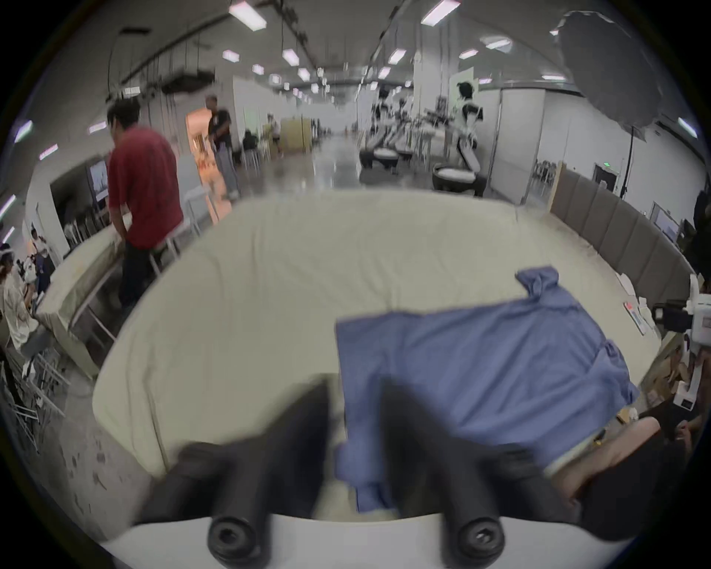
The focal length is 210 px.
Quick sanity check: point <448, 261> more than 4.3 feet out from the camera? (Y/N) N
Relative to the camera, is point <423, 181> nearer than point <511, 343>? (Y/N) N
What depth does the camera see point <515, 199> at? 7.7 feet
